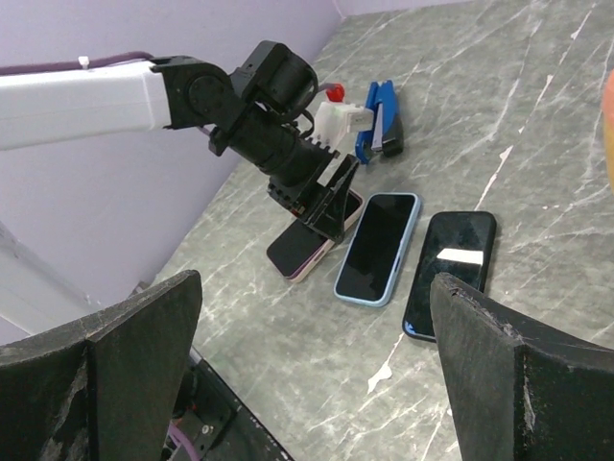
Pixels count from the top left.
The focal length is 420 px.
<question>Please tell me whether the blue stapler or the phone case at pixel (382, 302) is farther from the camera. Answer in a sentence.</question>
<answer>When the blue stapler and the phone case at pixel (382, 302) are compared by camera distance, the farther is the blue stapler.</answer>
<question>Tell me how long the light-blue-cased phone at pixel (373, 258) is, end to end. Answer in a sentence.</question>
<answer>From one end to the other, the light-blue-cased phone at pixel (373, 258) is roughly 0.151m.</answer>
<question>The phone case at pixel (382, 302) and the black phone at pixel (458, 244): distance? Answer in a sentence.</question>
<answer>Taking depth into account, the phone case at pixel (382, 302) and the black phone at pixel (458, 244) are 0.106m apart.</answer>
